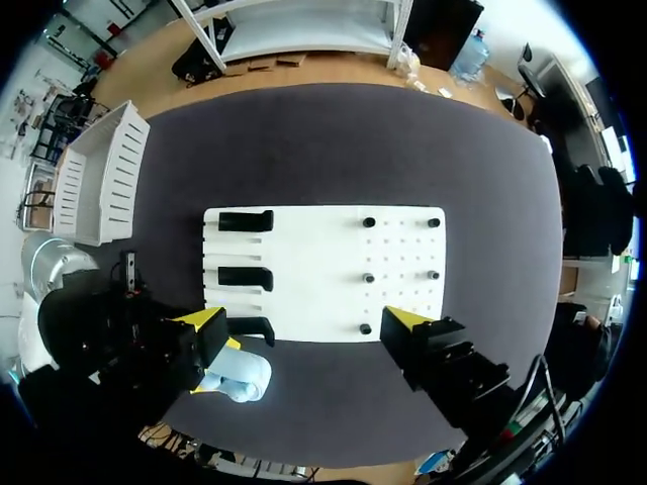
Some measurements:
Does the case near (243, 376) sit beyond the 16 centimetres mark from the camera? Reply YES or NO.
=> NO.
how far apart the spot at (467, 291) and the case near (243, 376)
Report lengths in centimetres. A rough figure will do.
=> roughly 27 centimetres
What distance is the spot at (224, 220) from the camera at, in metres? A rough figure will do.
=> Depth: 0.22 metres.
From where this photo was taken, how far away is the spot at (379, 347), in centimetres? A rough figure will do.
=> 23 centimetres from the camera.
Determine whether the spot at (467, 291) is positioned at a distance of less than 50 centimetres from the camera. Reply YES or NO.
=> YES.
